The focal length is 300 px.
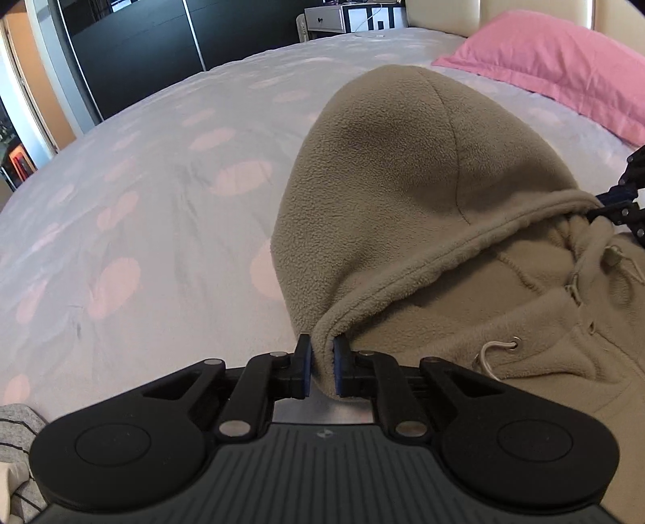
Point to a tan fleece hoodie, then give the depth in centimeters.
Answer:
(503, 322), 14.6 centimeters

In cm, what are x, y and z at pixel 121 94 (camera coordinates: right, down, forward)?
(-128.0, -111.7, 133.9)

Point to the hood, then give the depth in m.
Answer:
(402, 161), 0.155 m

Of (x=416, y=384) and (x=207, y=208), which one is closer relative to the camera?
(x=416, y=384)

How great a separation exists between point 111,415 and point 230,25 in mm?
2110

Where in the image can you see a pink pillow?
(565, 68)

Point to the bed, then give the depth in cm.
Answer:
[141,194], 34.3 cm

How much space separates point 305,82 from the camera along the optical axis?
1.722 ft

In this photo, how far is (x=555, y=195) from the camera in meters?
0.166

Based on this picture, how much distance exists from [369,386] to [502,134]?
175 millimetres

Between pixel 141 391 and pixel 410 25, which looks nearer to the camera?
pixel 141 391

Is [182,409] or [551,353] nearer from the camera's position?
[182,409]

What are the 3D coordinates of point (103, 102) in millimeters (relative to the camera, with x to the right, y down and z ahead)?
(-1402, -1075, 1302)

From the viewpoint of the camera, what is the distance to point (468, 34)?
33.05 inches

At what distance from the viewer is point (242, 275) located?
0.228 meters

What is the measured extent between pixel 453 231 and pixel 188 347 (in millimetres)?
191

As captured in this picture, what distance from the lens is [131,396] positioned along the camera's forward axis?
0.064 m

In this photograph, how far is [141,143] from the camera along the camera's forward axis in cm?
47.7

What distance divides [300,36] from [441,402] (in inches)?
82.43

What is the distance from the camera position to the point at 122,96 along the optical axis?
1.352m

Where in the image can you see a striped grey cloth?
(16, 431)

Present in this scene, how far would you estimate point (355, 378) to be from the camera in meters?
0.097
